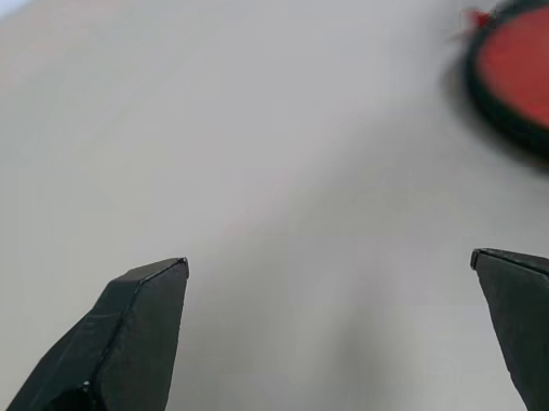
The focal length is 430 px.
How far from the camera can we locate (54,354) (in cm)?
6.4

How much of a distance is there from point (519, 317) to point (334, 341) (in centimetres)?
9.1

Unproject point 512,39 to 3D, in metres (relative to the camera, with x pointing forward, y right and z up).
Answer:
(0.252, 0.143, 0.100)

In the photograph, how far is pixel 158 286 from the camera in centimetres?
8.4

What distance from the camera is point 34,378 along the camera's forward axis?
0.061m

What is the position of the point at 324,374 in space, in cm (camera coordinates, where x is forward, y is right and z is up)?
(15.5, 1.9, -6.3)

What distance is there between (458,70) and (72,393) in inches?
10.79

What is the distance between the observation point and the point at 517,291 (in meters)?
0.083

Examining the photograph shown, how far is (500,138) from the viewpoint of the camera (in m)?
0.224

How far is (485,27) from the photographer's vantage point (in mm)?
263

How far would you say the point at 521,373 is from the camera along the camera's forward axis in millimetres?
81

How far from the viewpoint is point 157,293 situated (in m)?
0.083

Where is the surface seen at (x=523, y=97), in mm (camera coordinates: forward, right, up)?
(219, 130, 57)

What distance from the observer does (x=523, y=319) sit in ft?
0.264

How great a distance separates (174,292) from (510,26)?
0.883 feet

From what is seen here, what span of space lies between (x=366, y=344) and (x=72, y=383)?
0.120 m
